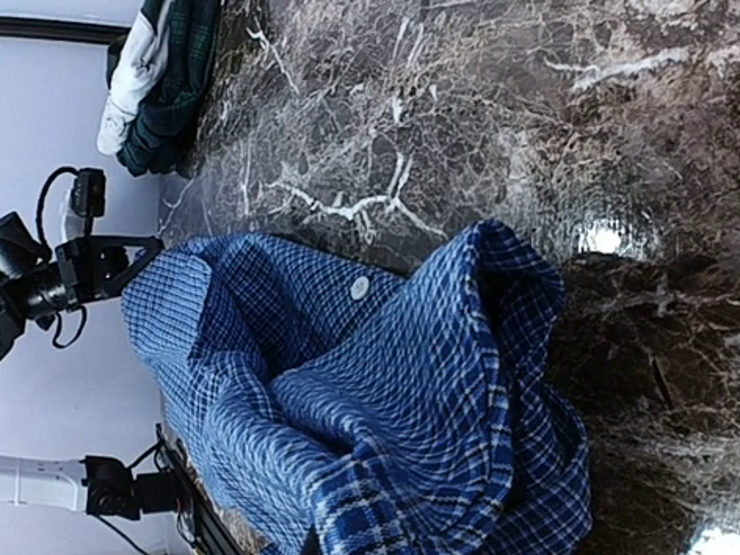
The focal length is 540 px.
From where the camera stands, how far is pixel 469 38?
0.724 ft

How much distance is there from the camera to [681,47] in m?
0.137

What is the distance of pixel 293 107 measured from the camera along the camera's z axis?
14.97 inches

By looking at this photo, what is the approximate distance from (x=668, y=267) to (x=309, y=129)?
268mm

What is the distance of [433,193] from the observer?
24.6cm

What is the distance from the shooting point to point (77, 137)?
0.836 metres

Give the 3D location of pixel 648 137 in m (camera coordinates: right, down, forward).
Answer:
(0.089, -0.043, 0.152)

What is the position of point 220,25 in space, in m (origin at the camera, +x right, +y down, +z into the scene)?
(-0.175, -0.295, 0.567)

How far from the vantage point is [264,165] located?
431 millimetres

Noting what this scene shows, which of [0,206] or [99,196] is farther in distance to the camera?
[0,206]

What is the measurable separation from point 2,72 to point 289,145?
2.458 ft

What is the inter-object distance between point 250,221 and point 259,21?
188mm

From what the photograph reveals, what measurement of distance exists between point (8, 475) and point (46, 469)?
0.186 feet

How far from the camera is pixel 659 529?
0.475ft

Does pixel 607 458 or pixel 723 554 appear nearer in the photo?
pixel 723 554

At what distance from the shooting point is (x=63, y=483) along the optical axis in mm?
612

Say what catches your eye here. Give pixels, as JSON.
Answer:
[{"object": "blue check shirt", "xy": [377, 414]}]

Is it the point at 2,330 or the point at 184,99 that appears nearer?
the point at 2,330
